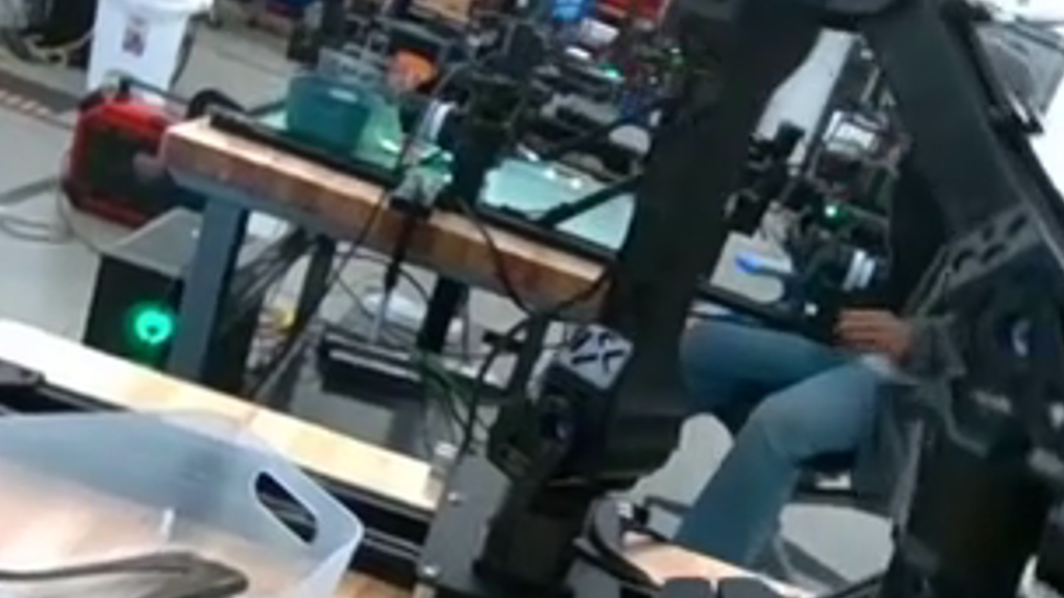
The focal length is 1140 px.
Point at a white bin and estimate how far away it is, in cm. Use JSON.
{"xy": [155, 1], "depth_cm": 450.7}
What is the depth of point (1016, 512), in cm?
47.2
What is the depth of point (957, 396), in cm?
47.8
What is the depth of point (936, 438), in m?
0.486
